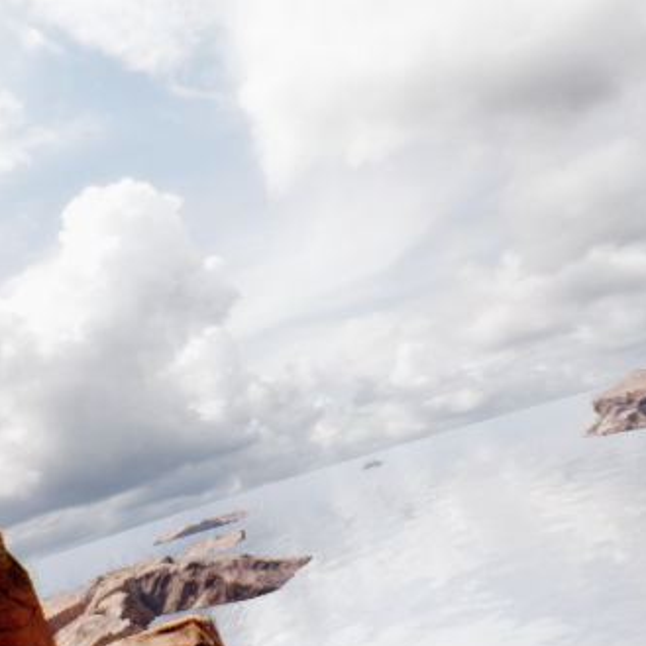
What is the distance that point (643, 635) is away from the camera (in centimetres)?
6406

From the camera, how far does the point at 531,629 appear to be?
72447 millimetres

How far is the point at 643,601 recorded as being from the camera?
7231 centimetres

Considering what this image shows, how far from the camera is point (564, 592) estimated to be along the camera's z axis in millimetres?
81575

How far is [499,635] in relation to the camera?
7309 centimetres

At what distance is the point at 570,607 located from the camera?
75941 mm

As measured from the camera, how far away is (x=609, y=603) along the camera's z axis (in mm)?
74159
